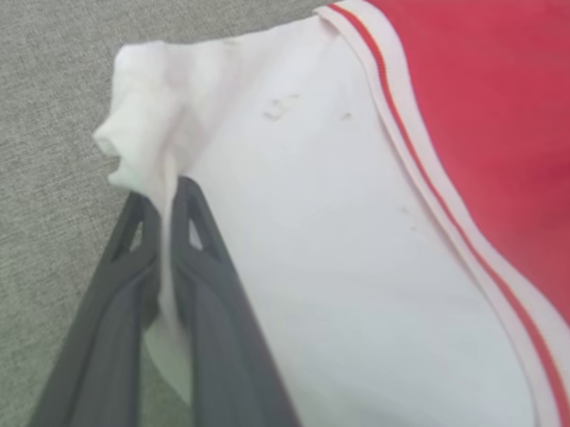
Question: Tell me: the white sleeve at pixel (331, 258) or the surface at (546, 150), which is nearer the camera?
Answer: The white sleeve at pixel (331, 258).

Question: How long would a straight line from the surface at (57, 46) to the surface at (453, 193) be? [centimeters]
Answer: About 15 cm.

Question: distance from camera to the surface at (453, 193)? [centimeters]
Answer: About 15 cm.

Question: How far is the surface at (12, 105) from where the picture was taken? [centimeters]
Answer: About 14 cm.

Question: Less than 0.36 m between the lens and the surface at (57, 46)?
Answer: Yes.

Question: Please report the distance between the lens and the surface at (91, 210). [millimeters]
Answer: About 131 mm.

